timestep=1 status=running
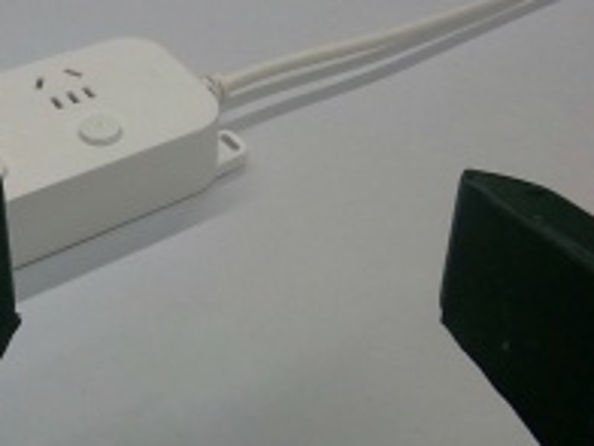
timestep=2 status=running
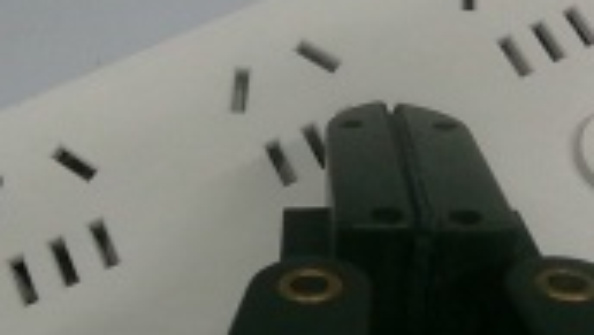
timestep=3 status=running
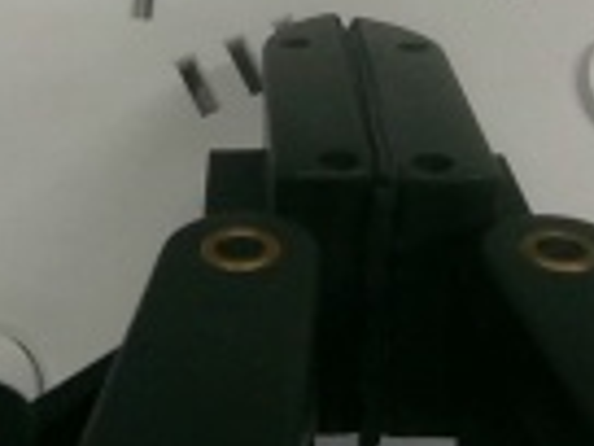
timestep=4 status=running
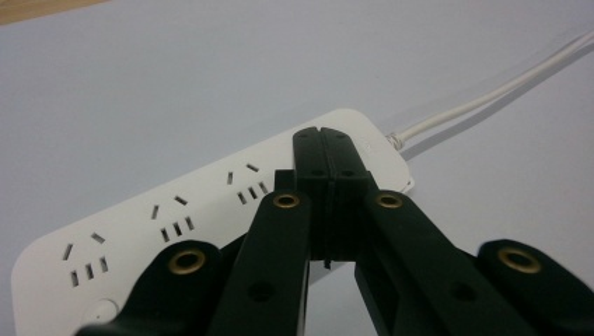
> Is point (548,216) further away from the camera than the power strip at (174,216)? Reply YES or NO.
YES.
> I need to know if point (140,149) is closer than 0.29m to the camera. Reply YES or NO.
YES.
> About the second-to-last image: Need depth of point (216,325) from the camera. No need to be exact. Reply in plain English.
Point (216,325) is at a depth of 0.07m.
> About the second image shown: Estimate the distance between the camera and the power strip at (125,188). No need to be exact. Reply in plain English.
Looking through the camera, the power strip at (125,188) is about 0.12m away.
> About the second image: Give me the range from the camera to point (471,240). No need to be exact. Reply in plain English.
The distance between the lens and point (471,240) is 0.08m.
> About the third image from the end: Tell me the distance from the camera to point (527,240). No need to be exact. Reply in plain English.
Relative to the camera, point (527,240) sits at a depth of 0.08m.
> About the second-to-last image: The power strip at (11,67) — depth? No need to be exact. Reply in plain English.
Looking through the camera, the power strip at (11,67) is about 0.11m away.
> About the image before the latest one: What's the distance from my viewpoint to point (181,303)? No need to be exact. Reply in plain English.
In camera coordinates, point (181,303) has a depth of 0.07m.
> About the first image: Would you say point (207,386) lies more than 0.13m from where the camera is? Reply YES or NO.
YES.
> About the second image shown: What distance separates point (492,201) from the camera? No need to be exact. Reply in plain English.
Seen from the camera, point (492,201) lies at a depth of 0.08m.
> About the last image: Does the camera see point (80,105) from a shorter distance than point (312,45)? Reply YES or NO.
YES.
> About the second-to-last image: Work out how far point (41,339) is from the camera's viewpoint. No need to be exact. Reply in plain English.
The distance from the camera to point (41,339) comes out to 0.10m.
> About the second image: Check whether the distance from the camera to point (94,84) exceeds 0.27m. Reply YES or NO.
NO.
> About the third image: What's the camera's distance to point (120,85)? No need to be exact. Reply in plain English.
In camera coordinates, point (120,85) has a depth of 0.11m.
